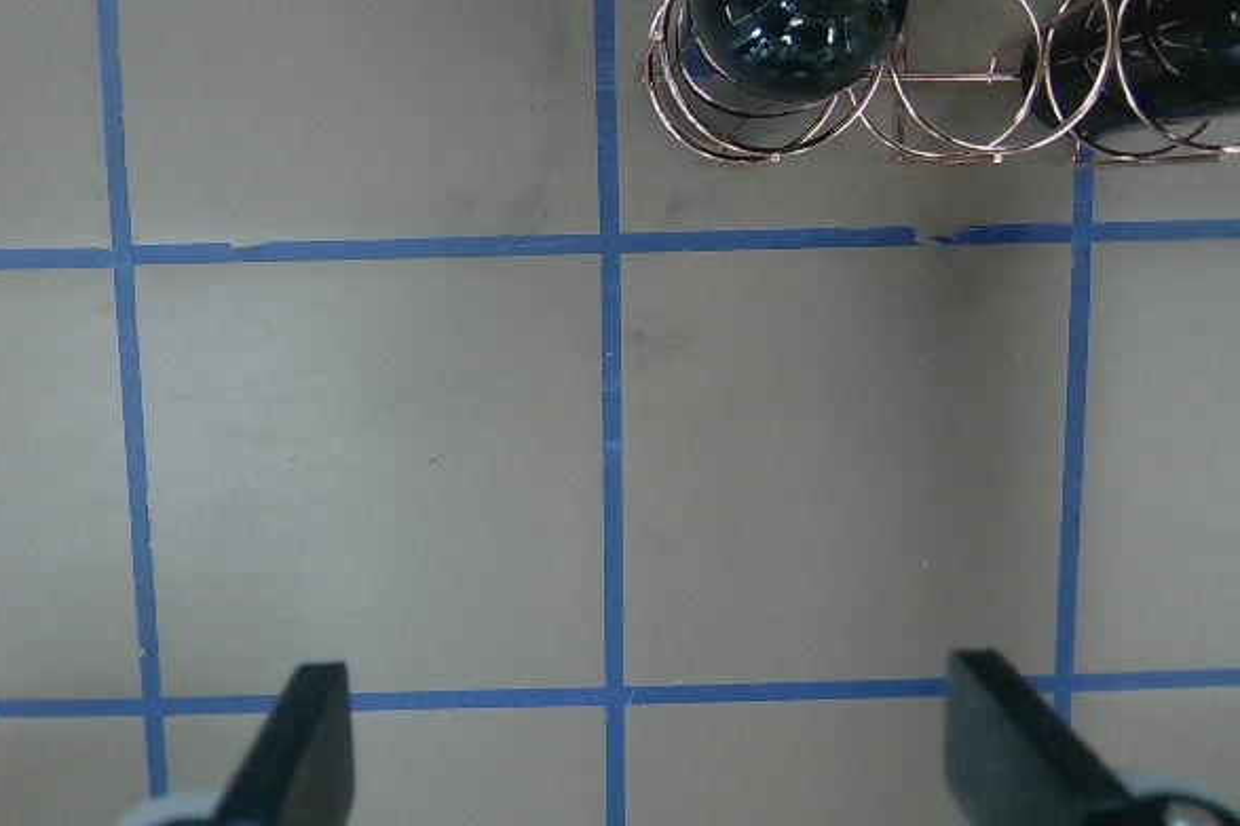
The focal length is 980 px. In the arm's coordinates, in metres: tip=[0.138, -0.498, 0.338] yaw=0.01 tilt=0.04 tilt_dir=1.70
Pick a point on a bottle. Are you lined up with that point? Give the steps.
Bottle: pixel (797, 11)
Going straight down, the gripper lands at: (598, 397)
Error right in the picture ≈ 0.058 m
Error up in the picture ≈ 0.144 m
Picture right, in the arm's axes = (cos(yaw), sin(yaw)) = (cos(0.01), sin(0.01)) = (1.000, 0.010)
Picture up, in the arm's axes = (-sin(yaw), cos(yaw)) = (-0.010, 1.000)
Move = error right * picture right + error up * picture up = 0.058 * (1.000, 0.010) + 0.144 * (-0.010, 1.000) = (0.057, 0.145) m
New position = tip + move = (0.138, -0.498) + (0.057, 0.145) = (0.195, -0.353) m
Distance to move = sqrt(0.057^2 + 0.145^2) = 0.156 m
Lined up (within 0.02 m)? 0.156 >= 0.02, so no
